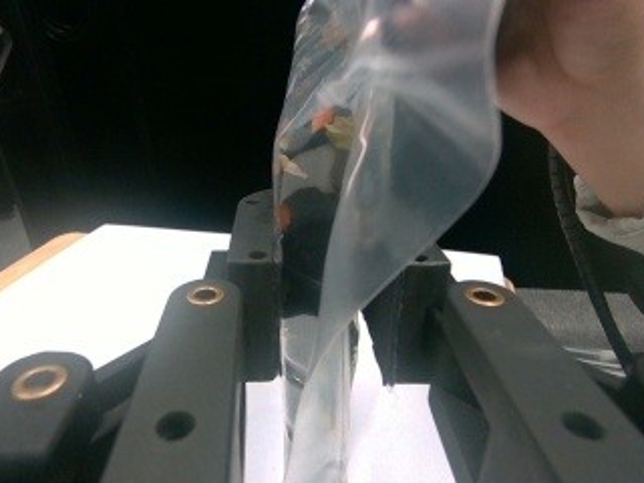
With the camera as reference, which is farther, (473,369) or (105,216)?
(105,216)

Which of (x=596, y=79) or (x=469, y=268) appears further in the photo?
(x=469, y=268)

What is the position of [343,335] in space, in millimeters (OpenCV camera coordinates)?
(4, 19, 91)

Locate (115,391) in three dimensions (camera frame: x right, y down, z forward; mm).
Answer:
(-32, 23, 65)

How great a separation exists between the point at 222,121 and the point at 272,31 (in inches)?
11.02

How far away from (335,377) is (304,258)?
0.026 m

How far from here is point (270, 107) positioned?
1131mm

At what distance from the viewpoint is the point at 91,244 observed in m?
0.538

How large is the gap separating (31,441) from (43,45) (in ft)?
4.792

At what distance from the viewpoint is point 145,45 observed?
1.168 metres

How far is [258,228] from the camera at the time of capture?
0.097 metres

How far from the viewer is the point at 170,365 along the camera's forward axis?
0.059m

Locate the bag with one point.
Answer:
(387, 182)

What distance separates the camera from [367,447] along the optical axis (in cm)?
27.4

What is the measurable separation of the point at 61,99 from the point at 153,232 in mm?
968

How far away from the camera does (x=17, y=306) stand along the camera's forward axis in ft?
1.375

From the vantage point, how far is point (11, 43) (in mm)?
1106

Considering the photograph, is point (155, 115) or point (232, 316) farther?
point (155, 115)
